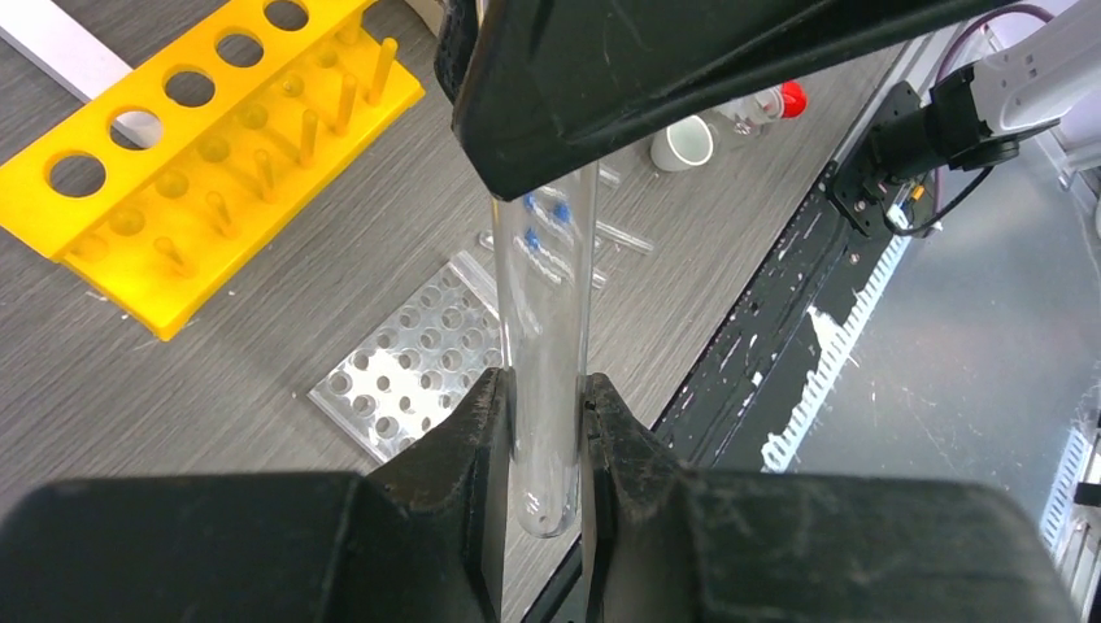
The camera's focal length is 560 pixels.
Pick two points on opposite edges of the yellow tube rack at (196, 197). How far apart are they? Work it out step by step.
True size ≈ 10.8 cm
Opposite edges: (142, 66), (289, 218)
Size in the image = √((289 − 142)² + (218 − 66)²) = 211 px
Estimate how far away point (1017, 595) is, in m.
0.030
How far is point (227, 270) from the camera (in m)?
0.332
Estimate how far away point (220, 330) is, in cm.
33.8
